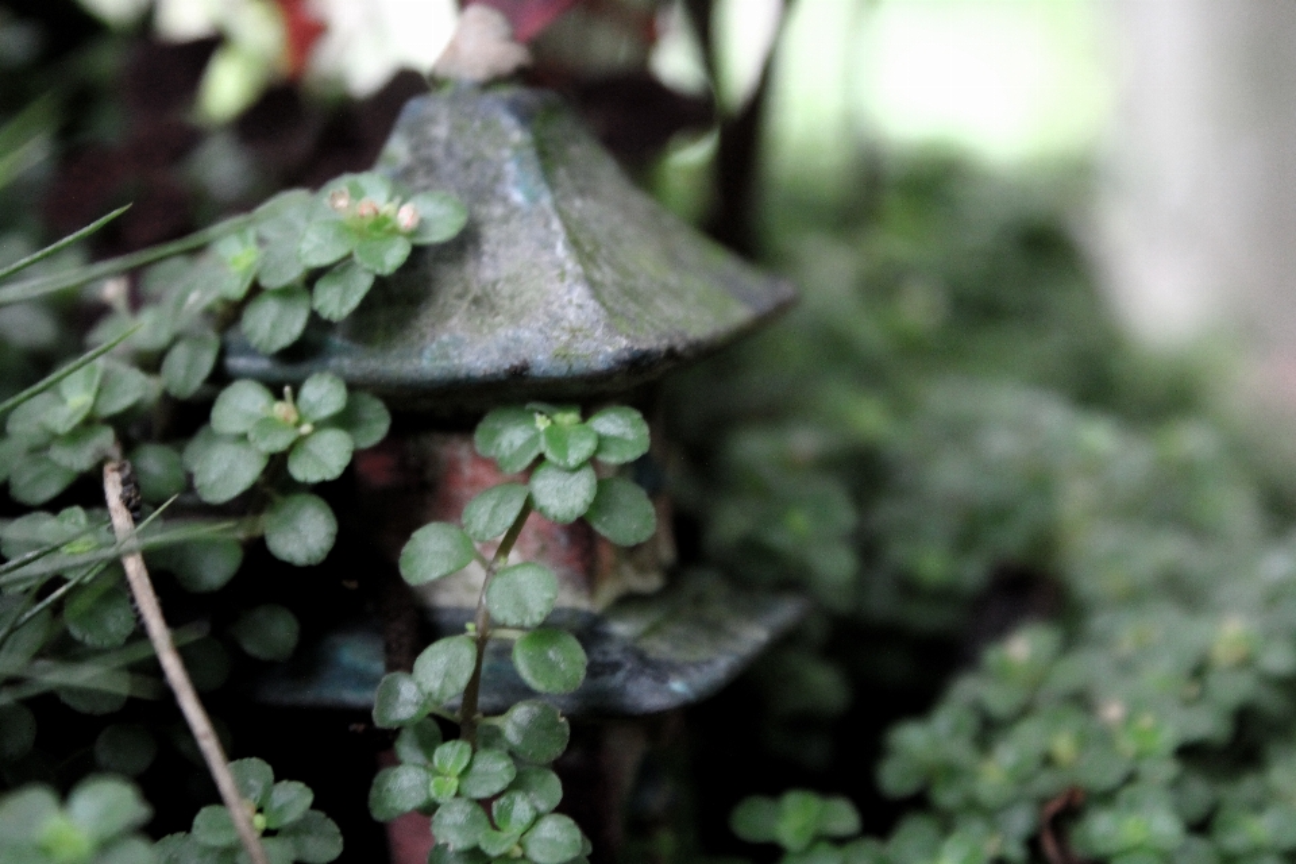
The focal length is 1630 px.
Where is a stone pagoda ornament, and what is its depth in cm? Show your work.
Position in the image: (524, 342)
Opposite edges: (508, 88), (562, 709)
Size in pixels = √((562 − 508)² + (709 − 88)²) = 623 px
Actual size ≈ 9.6 cm
Distance = focal length × actual size ÷ size in pixels = 1630 × 9.6 ÷ 623 = 25.1 cm
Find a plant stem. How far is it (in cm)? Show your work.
Position in the image: (483, 628)
Opposite edges: (462, 736), (527, 498)
Size in pixels = √((527 − 462)² + (736 − 498)²) = 247 px
Actual size ≈ 3.5 cm
Distance = focal length × actual size ÷ size in pixels = 1630 × 3.5 ÷ 247 = 23.1 cm
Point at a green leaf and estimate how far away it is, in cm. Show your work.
Position in the image: (201, 562)
Opposite edges: (149, 559), (242, 562)
Size in pixels = √((242 − 149)² + (562 − 559)²) = 93 px
Actual size ≈ 1.3 cm
Distance = focal length × actual size ÷ size in pixels = 1630 × 1.3 ÷ 93 = 22.8 cm
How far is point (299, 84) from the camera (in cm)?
32.7
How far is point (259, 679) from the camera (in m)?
0.25
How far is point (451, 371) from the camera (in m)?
0.23
